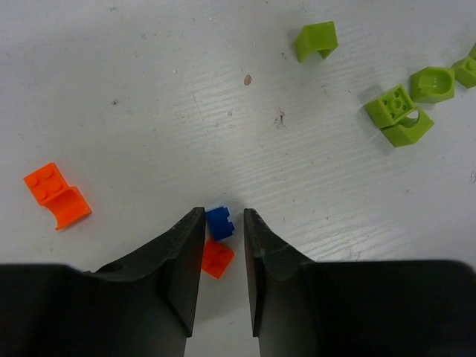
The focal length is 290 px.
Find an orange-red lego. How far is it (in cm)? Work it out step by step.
Position in the image: (47, 184)
Edges: (40, 169), (75, 221)
Size in pixels = sqrt((75 - 40)^2 + (221 - 169)^2) = 63 px
Actual size ≈ 3.1 cm
Depth = focal length * actual size / size in pixels = 290 * 3.1 / 63 = 14.3 cm
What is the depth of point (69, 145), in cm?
14.8
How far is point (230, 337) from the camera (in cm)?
15.7
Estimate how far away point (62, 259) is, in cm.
14.8
